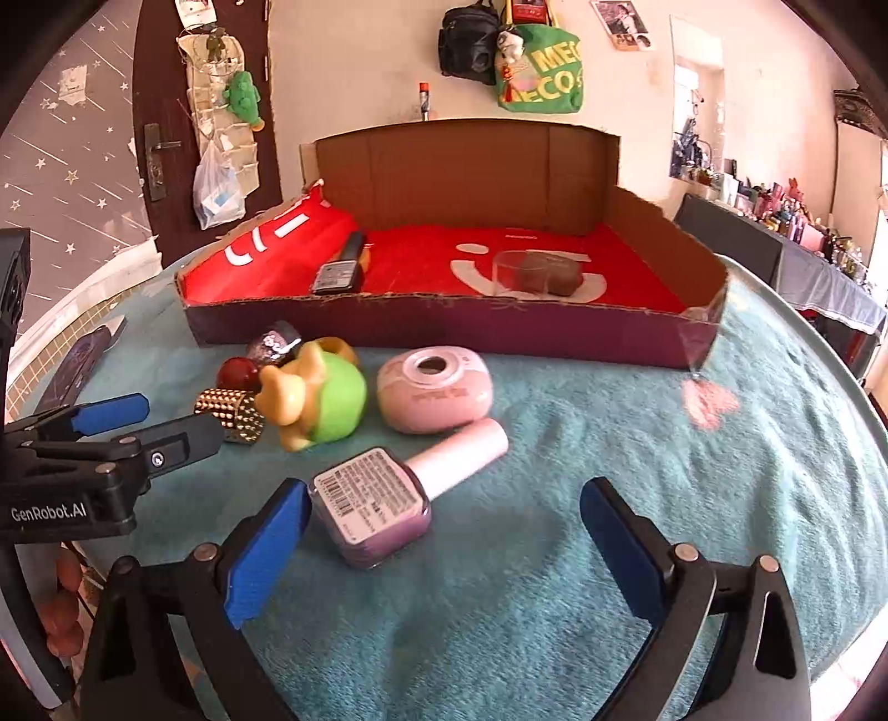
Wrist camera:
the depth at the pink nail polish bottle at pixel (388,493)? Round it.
4 inches.
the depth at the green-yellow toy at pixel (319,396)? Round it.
5 inches.
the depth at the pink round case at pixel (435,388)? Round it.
5 inches.
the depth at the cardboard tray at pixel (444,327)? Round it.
7 inches.
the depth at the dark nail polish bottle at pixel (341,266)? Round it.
9 inches.
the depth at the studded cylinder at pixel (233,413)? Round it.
5 inches.
